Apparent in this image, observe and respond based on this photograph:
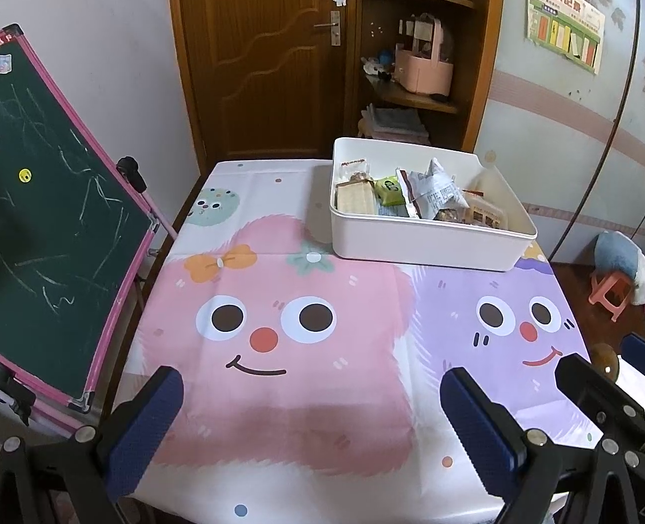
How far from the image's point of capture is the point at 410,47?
3.676ft

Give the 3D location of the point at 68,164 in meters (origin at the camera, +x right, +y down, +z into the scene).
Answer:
(-0.512, -0.213, 0.447)

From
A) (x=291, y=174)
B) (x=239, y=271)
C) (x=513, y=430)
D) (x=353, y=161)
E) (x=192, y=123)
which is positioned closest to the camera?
(x=513, y=430)

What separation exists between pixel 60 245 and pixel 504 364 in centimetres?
74.0

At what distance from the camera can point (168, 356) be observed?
0.33 m

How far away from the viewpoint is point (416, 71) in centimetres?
92.2

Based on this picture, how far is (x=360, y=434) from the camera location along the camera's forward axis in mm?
274

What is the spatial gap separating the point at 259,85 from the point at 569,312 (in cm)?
157.2

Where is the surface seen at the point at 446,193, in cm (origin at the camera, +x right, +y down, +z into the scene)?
(16.7, -9.3, 38.7)

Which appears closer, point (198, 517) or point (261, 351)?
point (198, 517)

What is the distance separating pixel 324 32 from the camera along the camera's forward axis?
1.17 meters

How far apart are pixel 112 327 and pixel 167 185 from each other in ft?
3.32

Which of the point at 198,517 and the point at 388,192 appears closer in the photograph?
the point at 198,517

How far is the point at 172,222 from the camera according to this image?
1.40 meters

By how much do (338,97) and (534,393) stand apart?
5.043ft

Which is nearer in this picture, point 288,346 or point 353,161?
point 288,346

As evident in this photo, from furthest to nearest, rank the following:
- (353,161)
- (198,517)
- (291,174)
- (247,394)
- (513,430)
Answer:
1. (291,174)
2. (353,161)
3. (247,394)
4. (198,517)
5. (513,430)

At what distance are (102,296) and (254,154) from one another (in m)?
1.36

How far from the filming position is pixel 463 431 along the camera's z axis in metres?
0.08

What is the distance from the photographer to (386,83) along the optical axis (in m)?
1.08

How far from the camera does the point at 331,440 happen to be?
0.882ft

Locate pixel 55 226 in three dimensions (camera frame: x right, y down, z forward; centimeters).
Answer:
(-49.4, -7.8, 41.0)

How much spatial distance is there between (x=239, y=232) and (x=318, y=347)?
0.24 m
